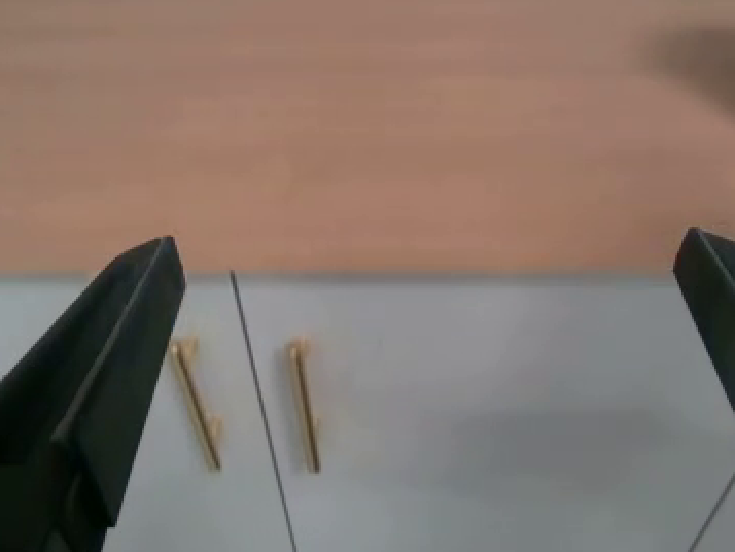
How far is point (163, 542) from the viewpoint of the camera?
2.300 ft

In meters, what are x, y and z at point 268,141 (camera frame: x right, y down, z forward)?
(-0.073, -0.099, 0.498)

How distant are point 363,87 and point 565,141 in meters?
0.174

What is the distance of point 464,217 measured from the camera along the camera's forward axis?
41.8 cm

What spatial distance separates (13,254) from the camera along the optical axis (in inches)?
16.06

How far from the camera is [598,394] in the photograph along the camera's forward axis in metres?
0.497

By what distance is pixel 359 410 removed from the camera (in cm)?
51.3

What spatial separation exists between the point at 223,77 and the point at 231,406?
0.280m

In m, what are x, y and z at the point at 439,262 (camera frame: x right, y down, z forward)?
(0.041, -0.008, 0.390)

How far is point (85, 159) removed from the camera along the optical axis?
48.5 cm

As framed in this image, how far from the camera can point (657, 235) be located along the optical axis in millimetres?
401

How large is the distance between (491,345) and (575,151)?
15.1cm

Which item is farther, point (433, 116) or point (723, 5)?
point (723, 5)

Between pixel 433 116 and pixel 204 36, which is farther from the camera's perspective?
pixel 204 36

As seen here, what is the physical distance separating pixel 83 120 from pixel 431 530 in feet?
1.630

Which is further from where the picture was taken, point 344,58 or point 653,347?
point 344,58

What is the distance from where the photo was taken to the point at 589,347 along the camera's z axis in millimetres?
456
